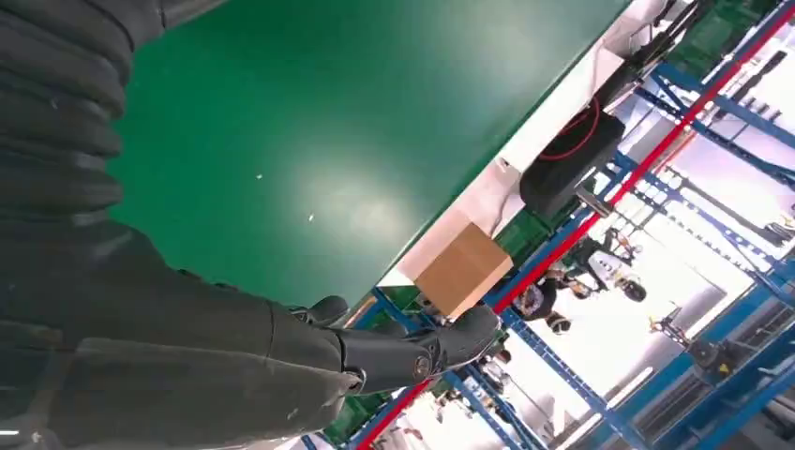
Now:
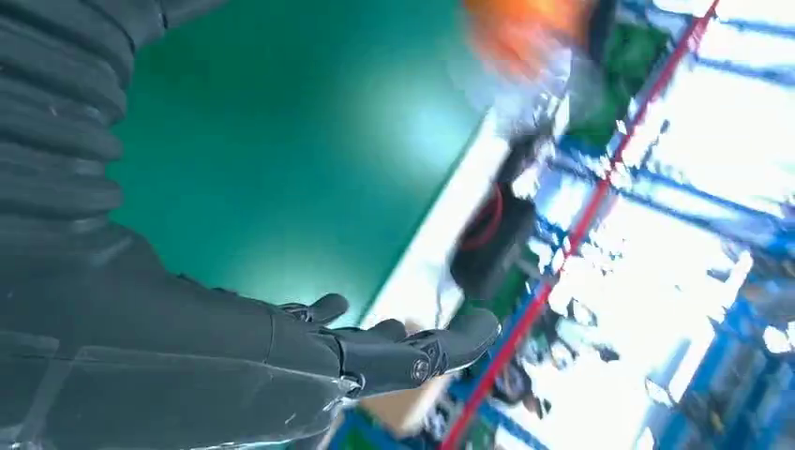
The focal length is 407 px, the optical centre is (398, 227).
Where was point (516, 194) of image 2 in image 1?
[608, 114]
